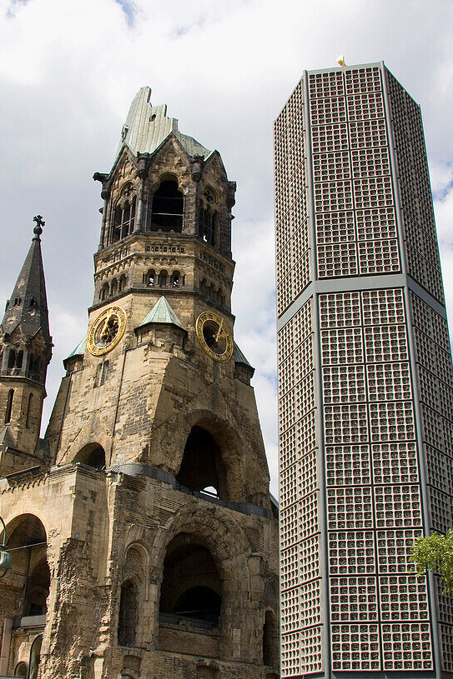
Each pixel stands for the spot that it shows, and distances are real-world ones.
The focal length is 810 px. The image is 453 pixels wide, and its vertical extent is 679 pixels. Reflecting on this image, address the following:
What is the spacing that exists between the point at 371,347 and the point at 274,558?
18886 millimetres

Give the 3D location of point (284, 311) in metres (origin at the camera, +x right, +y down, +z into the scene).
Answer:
(2.82, -1.38, 39.07)

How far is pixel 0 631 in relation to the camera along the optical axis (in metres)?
42.3

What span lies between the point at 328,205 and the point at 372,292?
4.96 meters

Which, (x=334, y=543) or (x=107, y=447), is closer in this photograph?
(x=334, y=543)

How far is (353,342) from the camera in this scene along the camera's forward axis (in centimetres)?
3478

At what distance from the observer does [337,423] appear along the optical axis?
110 feet

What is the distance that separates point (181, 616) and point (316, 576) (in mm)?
16641

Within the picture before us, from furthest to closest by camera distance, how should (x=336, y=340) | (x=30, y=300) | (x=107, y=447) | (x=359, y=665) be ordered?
(x=30, y=300)
(x=107, y=447)
(x=336, y=340)
(x=359, y=665)

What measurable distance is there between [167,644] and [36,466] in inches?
463

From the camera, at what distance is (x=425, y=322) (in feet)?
119

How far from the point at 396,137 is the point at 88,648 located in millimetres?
28184

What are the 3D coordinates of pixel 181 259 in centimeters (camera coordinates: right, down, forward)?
(-298, -529, 5316)

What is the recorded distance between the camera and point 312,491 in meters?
33.2

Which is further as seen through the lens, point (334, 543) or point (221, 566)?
point (221, 566)

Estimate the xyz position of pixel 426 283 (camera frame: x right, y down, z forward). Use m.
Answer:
(9.16, -2.56, 37.15)

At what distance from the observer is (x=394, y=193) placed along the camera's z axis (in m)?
37.2

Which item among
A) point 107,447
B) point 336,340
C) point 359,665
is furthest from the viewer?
point 107,447

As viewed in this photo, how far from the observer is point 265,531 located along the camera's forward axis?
48.5 metres

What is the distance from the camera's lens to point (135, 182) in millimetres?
56193

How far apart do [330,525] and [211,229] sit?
30.4 meters

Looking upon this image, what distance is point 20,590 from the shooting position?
44.1m

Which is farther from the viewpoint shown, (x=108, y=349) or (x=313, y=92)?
(x=108, y=349)
